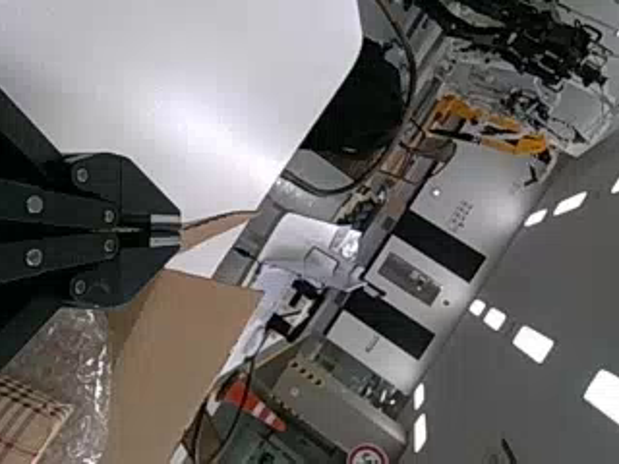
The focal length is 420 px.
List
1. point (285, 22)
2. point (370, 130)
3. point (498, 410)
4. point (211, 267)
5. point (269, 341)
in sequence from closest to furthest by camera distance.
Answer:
point (285, 22) < point (211, 267) < point (370, 130) < point (269, 341) < point (498, 410)

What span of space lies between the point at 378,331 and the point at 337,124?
9.01 meters

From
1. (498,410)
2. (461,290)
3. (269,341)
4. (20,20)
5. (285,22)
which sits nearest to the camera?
(20,20)

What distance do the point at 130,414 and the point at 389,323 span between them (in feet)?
32.13

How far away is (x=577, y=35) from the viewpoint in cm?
218.7

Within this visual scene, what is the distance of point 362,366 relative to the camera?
9.64m

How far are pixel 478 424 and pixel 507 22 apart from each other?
443.9cm

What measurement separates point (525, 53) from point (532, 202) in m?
7.45

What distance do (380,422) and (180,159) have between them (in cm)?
827.6

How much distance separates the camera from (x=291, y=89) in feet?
1.61

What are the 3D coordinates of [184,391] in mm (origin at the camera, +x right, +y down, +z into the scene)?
(-88, 115, 309)

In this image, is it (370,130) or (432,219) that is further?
(432,219)

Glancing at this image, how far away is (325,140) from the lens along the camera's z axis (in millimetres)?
1218

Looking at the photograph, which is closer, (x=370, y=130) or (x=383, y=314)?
(x=370, y=130)

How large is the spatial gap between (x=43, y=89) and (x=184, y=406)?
0.23m

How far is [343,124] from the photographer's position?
1193mm

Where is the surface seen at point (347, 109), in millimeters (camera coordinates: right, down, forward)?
(110, -351, 1188)

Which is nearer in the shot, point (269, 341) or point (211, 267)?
point (211, 267)

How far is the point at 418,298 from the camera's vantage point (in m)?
9.51

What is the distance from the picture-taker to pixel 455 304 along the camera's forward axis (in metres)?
9.28

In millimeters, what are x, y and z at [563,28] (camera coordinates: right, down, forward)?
(1423, -1147, 2198)

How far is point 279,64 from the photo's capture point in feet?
1.47

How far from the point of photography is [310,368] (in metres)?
8.27
